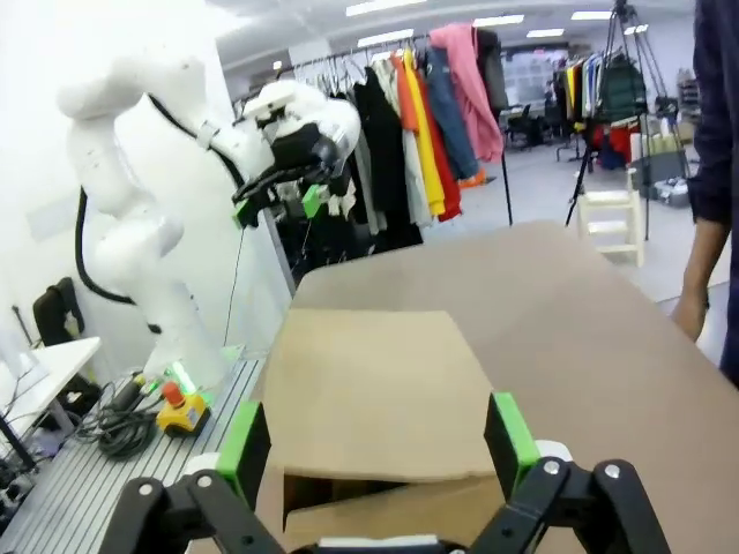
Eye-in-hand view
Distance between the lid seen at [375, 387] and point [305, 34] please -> about 231.4 inches
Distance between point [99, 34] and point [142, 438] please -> about 60.5 inches
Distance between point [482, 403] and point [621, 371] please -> about 8.5 inches
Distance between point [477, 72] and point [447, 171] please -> about 20.2 inches
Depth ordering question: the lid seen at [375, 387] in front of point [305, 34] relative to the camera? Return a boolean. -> true
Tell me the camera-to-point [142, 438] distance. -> about 28.3 inches
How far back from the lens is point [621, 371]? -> about 16.3 inches
